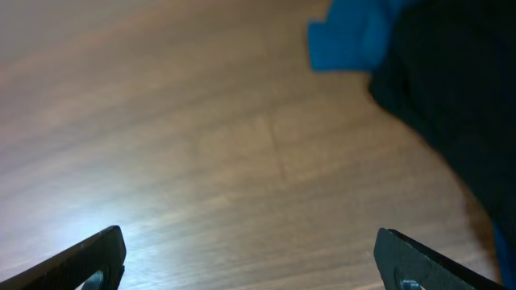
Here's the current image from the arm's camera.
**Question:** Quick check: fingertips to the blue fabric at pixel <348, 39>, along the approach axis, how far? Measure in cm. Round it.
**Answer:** 30 cm in the pointing direction.

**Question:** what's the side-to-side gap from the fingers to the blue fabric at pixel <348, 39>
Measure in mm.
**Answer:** Looks like 122 mm right.

